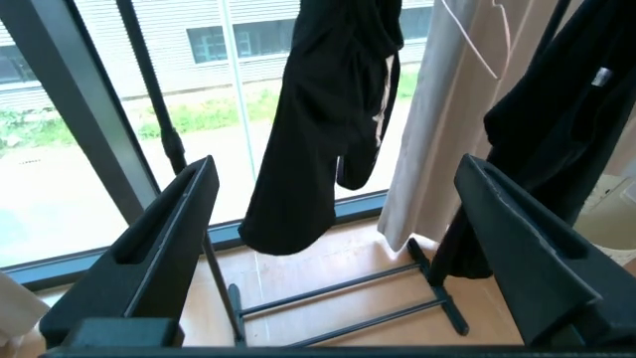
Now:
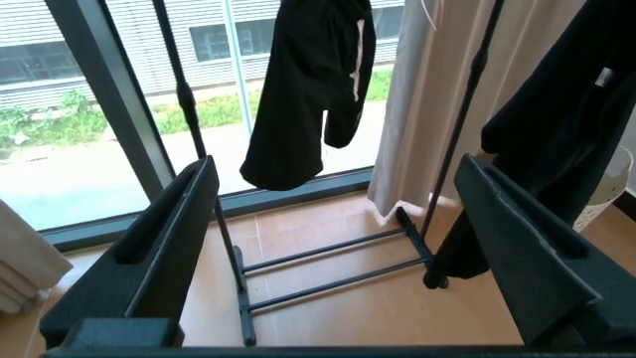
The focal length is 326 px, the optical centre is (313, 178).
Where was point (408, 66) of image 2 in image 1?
[433, 95]
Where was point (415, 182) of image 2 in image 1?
[431, 216]
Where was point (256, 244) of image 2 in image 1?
[255, 280]
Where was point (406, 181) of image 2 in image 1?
[421, 214]
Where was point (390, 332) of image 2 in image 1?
out of view
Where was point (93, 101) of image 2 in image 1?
hidden
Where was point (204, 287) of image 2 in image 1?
[197, 331]
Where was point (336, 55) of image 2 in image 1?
[358, 95]
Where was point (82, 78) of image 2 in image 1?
hidden
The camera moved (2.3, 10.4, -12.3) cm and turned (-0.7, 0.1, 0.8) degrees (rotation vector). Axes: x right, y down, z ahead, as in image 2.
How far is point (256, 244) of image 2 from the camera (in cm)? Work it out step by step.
Match in image 1: (255, 280)
Lens distortion: small
Without the rotation = (255, 280) rotated by (0.7, -0.1, -0.8) degrees = (256, 276)
Parallax in y = 276 - 244 = 32 px
Pixels from centre = 276 - 178 = 98 px
Depth = (focal length × move down - pixels from centre × move ahead) / parallax = (326 × 10.4 - 98 × (-12.3)) / 32 = (3390.4 - (-1205.4)) / 32 = 4595.8 / 32 = 143.6 cm
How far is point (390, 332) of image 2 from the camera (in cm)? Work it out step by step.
Match in image 1: out of view, so can't triangulate
Depth ≈ 112.8 cm
